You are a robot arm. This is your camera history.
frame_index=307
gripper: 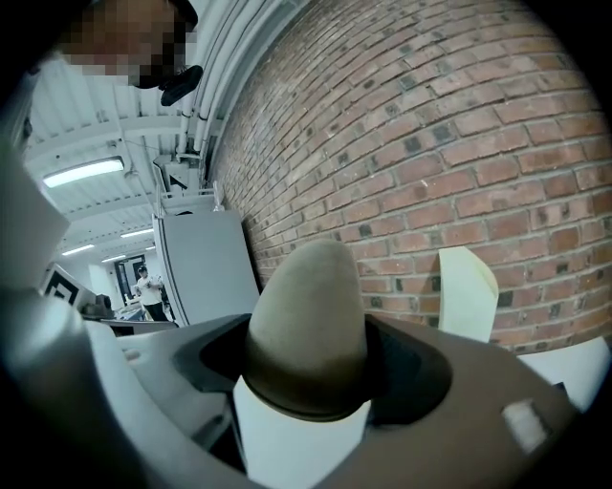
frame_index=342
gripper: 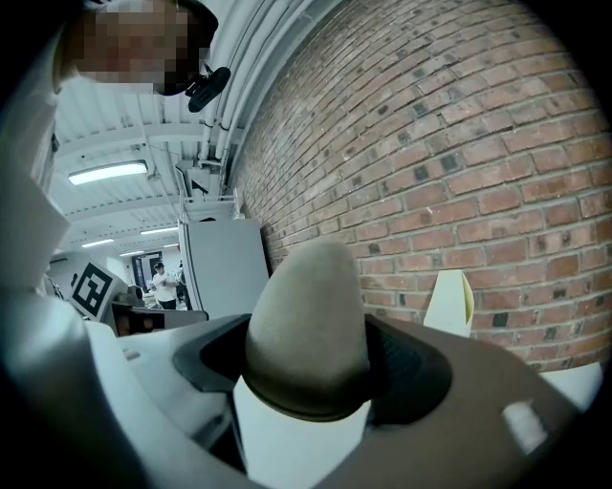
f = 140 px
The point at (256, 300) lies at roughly 979 millimetres from the camera.
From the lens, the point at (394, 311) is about 417 millimetres away.
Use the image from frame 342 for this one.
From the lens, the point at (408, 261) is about 371 millimetres away.
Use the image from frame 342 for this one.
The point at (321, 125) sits 538 millimetres from the camera.
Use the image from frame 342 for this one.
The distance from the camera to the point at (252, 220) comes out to 1054 millimetres.
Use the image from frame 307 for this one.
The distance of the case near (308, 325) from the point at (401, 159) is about 428 millimetres.
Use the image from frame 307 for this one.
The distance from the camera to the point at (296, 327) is 71 millimetres.
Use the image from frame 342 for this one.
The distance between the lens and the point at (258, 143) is 1079 millimetres.
